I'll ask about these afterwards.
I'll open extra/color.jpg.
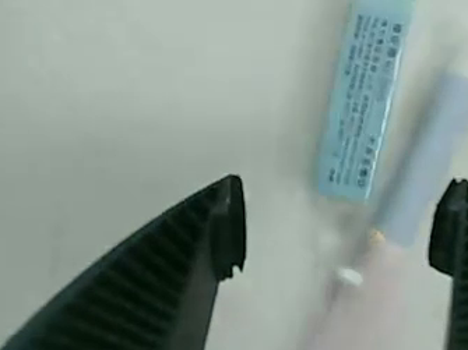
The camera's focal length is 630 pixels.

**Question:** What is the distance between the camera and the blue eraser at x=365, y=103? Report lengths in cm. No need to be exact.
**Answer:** 18 cm.

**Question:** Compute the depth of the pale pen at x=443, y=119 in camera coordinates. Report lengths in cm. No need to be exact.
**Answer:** 18 cm.

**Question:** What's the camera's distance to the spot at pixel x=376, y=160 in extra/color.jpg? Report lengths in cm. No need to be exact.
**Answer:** 18 cm.

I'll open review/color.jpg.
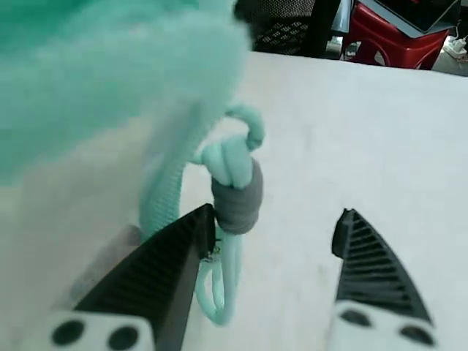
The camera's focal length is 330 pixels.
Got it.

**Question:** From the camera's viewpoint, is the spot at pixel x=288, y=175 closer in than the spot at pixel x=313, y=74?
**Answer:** Yes.

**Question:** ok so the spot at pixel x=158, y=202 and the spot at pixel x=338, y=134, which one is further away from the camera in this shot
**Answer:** The spot at pixel x=338, y=134.

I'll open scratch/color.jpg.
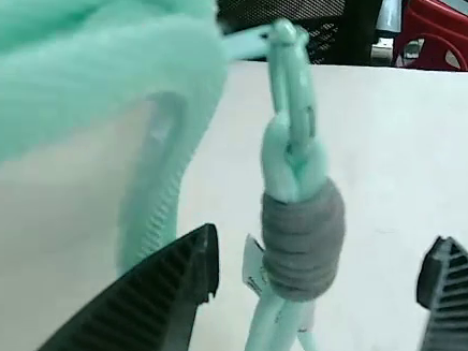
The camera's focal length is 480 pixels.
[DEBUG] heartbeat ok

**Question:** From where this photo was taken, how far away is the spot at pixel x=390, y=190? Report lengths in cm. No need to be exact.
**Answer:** 30 cm.

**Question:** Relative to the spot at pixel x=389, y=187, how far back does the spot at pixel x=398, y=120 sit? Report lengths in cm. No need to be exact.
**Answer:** 5 cm.

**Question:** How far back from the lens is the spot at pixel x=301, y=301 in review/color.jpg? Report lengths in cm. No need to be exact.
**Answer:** 21 cm.

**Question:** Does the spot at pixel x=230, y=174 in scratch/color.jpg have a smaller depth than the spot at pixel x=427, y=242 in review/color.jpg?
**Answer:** No.

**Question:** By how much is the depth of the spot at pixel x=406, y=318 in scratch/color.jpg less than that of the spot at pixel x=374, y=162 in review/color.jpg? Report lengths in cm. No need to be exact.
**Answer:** 5 cm.

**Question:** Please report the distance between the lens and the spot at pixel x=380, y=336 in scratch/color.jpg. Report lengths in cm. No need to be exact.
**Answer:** 24 cm.

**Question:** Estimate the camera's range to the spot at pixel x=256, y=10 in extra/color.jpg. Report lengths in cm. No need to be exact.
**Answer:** 18 cm.

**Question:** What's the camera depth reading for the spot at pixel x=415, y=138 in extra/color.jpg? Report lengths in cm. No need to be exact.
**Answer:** 19 cm.

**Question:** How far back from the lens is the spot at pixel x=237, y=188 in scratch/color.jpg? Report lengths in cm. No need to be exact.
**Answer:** 31 cm.

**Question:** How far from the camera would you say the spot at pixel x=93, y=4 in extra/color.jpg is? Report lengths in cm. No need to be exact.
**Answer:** 18 cm.

